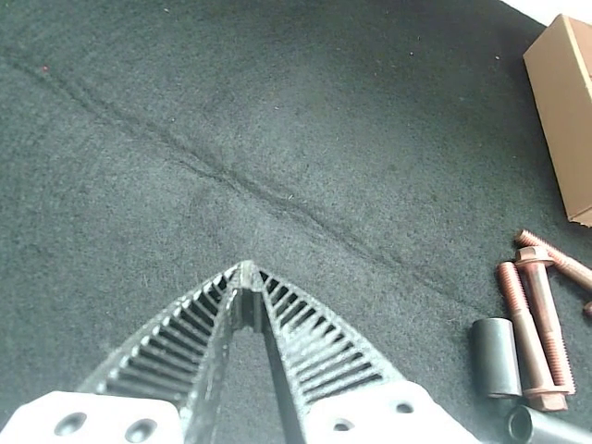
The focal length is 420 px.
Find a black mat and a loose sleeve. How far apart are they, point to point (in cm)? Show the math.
Black mat: at (277, 139), depth ≈ 22.4 cm
Loose sleeve: at (495, 356), depth ≈ 19.0 cm
Offset in the image plane ≈ 14.5 cm
Depth offset = 22.4 − 19.0 = 3.4 cm
Distance = √(offset in the image plane² + depth offset²) = √(14.5² + 3.4²) = 14.9 cm
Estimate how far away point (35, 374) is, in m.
0.147
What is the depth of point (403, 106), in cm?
26.4
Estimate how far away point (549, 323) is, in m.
0.207
